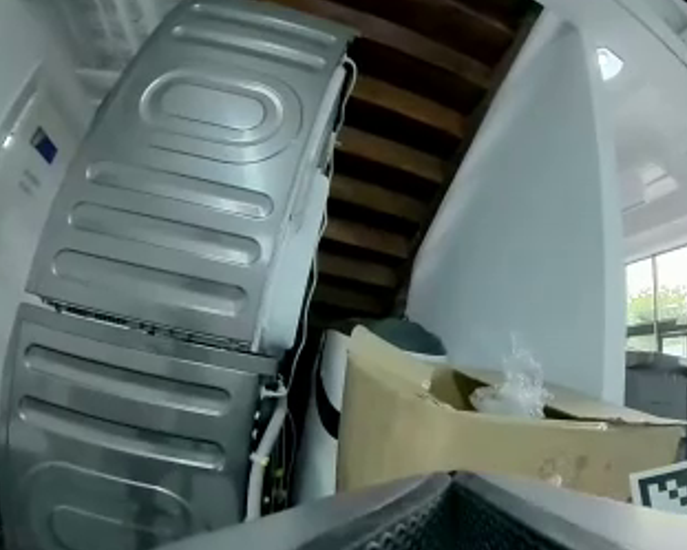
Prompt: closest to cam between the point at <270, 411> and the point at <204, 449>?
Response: The point at <204, 449>

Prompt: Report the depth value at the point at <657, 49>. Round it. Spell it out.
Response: Ninety-one centimetres

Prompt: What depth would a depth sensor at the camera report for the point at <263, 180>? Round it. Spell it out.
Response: Sixty-nine centimetres

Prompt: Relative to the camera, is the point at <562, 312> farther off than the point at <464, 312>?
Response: No

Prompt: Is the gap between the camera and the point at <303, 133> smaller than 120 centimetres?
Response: Yes

